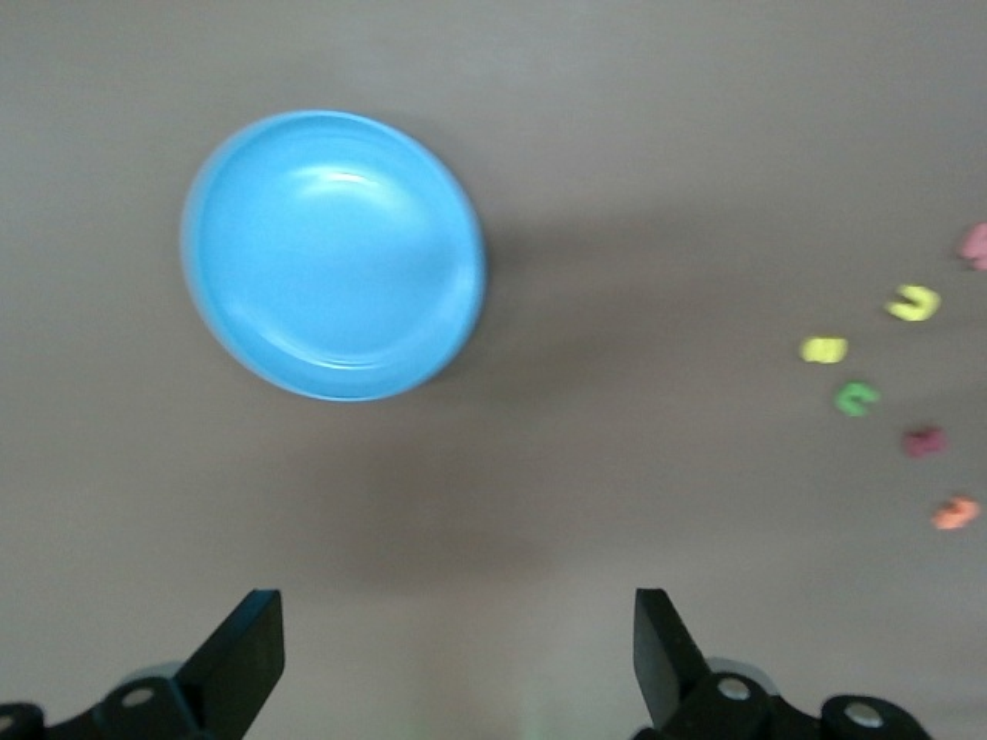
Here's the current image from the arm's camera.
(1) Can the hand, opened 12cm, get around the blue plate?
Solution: No
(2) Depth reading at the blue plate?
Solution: Approximately 41.5cm
